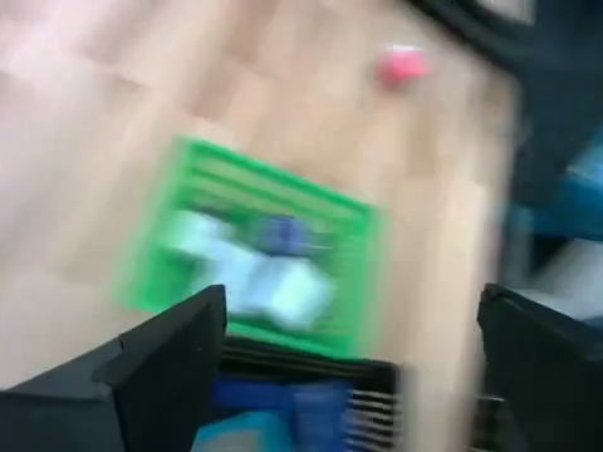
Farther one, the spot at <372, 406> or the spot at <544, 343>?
The spot at <372, 406>
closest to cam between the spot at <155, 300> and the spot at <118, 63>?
The spot at <155, 300>
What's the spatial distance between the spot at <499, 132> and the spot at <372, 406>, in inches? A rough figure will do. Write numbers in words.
Fourteen inches
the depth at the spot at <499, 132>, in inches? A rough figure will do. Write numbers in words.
Nineteen inches
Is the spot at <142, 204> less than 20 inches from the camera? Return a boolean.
True
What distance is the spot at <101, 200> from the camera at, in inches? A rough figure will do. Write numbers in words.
Eleven inches
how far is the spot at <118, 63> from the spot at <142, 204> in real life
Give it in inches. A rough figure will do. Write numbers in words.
Five inches
